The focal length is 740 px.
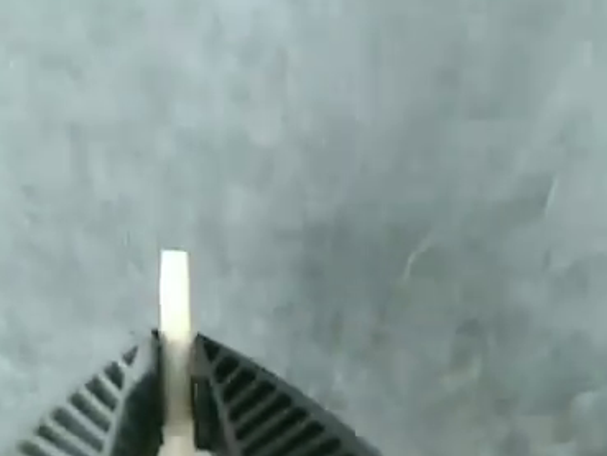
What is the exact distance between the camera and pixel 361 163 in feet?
0.838

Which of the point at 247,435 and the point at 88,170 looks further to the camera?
the point at 88,170

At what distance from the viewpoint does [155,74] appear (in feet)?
0.832

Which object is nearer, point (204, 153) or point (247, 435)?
point (247, 435)

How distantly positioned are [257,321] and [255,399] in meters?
0.126

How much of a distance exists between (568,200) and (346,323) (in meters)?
0.088

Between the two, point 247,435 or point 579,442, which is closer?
point 247,435

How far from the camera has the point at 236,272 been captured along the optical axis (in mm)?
241

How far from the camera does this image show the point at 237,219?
0.804 ft

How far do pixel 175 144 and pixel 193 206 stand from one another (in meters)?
0.023

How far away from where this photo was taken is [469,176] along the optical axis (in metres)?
0.259

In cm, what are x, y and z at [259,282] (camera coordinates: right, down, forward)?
(-1.4, 1.8, 24.1)

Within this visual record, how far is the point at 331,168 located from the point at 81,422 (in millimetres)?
165

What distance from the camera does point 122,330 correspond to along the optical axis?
9.11 inches

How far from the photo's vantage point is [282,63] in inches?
10.26

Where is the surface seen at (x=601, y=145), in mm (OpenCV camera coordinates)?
(102, -28, 267)

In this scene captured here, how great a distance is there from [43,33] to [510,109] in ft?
0.536

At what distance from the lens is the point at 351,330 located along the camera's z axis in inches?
9.49

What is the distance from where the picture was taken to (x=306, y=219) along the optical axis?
0.248 metres

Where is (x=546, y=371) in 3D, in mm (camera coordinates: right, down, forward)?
(78, 46, 246)
